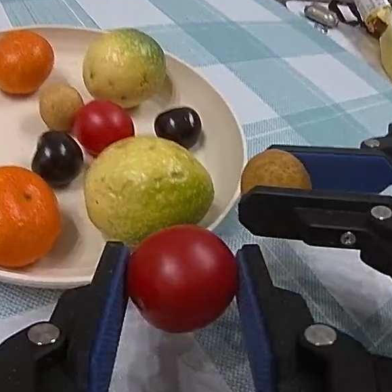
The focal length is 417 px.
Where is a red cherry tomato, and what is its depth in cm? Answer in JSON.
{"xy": [181, 278], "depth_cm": 10.3}
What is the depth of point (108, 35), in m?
0.232
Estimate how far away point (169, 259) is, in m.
0.105
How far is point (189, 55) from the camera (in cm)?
33.8
